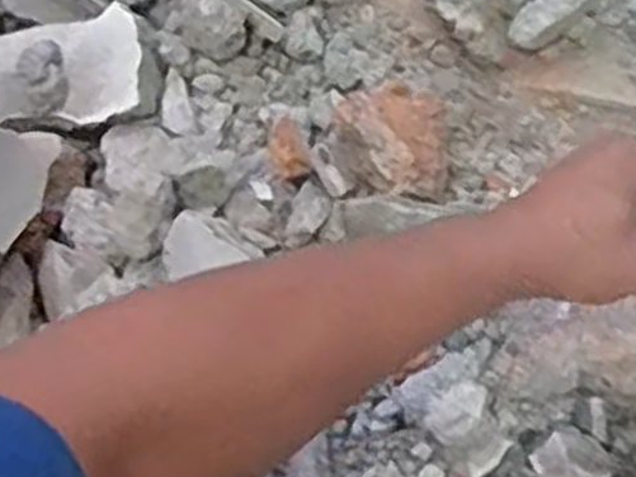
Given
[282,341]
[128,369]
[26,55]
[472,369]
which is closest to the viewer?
[128,369]

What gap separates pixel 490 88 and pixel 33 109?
0.360 meters

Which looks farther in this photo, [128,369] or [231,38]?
[231,38]

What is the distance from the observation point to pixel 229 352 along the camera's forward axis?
0.384 metres

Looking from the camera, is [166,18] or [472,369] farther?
[166,18]

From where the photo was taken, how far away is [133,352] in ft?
1.183

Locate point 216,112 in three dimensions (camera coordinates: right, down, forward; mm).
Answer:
(-80, -100, 792)

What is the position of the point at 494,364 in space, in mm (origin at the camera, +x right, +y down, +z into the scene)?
(128, 91, 728)

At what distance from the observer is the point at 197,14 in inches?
30.30

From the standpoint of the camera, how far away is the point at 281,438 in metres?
0.408

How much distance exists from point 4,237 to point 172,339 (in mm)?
341

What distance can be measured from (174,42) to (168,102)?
0.052m

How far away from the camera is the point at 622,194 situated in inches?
19.34

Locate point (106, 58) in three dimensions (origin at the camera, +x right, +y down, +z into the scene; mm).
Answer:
(-160, -136, 766)

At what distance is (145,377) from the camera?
362 millimetres

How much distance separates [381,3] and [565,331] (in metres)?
0.321

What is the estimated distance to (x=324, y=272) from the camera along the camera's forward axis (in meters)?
0.421

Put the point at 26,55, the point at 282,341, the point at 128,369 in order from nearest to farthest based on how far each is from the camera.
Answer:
the point at 128,369
the point at 282,341
the point at 26,55

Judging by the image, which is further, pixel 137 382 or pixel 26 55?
pixel 26 55

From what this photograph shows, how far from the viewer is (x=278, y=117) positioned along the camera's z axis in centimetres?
77.5

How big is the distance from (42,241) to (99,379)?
42.8 cm

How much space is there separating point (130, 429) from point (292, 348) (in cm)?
7.2

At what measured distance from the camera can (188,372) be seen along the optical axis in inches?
14.65
